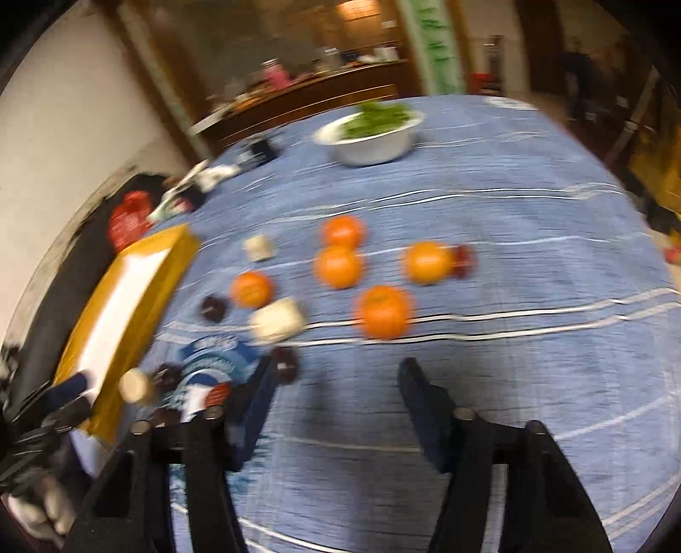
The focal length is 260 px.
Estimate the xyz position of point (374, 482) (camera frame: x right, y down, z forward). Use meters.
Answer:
(0.021, 0.105, 0.117)

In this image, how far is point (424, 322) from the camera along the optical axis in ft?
0.56

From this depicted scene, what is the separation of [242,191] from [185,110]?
4.212ft

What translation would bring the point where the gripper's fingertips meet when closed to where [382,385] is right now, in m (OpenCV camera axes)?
(0.027, 0.020, 0.024)

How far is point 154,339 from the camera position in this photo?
10.04 inches

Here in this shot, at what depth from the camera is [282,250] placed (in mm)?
270

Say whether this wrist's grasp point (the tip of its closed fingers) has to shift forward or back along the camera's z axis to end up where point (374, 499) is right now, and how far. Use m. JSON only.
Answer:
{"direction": "back", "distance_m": 0.019}

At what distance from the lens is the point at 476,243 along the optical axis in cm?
19.6

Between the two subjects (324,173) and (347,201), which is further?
(324,173)

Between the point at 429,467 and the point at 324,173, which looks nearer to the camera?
the point at 429,467

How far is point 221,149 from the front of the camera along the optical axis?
4.074ft

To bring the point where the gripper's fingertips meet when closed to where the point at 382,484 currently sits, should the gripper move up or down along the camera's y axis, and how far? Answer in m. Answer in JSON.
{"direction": "down", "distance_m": 0.069}

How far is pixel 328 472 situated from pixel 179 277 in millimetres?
298

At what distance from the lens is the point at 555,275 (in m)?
0.15

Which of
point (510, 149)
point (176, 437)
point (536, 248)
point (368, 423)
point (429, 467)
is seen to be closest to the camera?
point (176, 437)

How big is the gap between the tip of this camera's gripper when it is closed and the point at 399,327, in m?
0.05

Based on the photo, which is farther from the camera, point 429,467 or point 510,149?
point 510,149

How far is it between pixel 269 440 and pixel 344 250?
0.486 feet

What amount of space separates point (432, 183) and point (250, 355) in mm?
257

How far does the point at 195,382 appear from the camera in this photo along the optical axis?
199 millimetres

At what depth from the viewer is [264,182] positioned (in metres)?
0.40

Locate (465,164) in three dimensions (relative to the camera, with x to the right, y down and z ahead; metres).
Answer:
(0.161, -0.161, 0.267)

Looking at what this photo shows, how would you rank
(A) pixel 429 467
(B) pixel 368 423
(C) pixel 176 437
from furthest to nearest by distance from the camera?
(B) pixel 368 423
(A) pixel 429 467
(C) pixel 176 437

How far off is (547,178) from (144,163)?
198.7 cm

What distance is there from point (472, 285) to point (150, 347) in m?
0.33

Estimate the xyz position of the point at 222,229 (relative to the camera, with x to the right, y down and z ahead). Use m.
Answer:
(-0.164, -0.094, 0.345)

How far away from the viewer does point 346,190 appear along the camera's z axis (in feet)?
0.99
